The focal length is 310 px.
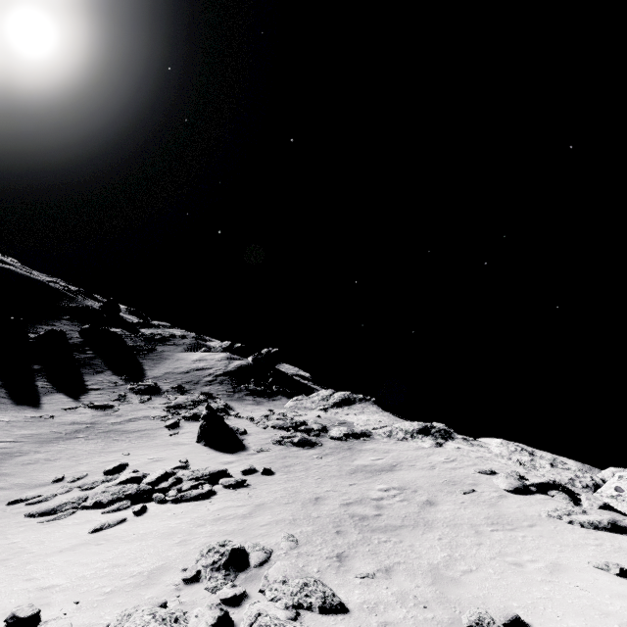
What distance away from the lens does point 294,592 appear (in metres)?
6.15

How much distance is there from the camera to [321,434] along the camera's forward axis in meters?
22.8

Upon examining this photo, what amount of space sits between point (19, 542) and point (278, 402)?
81.7 ft

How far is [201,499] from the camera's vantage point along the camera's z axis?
12.0m

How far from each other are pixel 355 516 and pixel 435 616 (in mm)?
4682

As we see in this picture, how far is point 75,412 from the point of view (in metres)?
25.0

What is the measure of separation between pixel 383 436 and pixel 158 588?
61.2ft

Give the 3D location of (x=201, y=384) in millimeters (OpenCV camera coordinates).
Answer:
(-12557, 7951, 35094)

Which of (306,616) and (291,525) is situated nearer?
(306,616)

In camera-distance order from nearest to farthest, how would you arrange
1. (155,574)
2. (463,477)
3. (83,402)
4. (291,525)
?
(155,574) → (291,525) → (463,477) → (83,402)

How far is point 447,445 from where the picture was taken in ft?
68.8

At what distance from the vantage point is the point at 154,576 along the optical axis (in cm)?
713

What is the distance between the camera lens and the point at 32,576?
24.1ft

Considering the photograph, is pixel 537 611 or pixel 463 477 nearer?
pixel 537 611

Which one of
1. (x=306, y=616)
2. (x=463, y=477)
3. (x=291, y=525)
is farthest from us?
(x=463, y=477)

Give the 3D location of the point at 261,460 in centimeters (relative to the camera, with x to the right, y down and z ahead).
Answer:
(-282, 792, 1684)

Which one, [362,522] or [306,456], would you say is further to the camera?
[306,456]

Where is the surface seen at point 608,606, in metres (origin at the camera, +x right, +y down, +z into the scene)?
(5.97, 5.93, 6.33)

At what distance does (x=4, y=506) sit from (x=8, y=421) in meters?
13.0

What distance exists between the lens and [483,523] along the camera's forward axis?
33.6 feet

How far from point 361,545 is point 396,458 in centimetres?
1011

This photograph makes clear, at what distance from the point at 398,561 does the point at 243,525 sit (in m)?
4.58

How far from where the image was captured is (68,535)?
9.47 m
